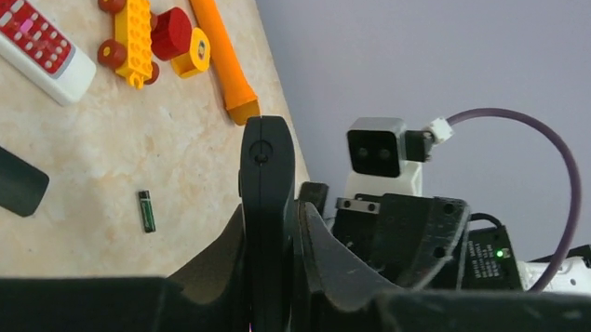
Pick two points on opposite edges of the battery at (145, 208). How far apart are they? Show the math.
Physical size ≈ 4.1 cm
Endpoints: (142, 191), (150, 231)
Size in the image = √((150 - 142)² + (231 - 191)²) = 41 px
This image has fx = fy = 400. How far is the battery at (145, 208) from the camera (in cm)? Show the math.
Distance = focal length × physical size / size in the image = 400 × 4.1 / 41 = 40.0 cm
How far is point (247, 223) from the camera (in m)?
0.100
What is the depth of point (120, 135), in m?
0.405
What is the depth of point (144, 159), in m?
0.428
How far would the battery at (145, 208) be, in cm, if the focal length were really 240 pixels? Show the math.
Distance = focal length × physical size / size in the image = 240 × 4.1 / 41 = 24.0 cm
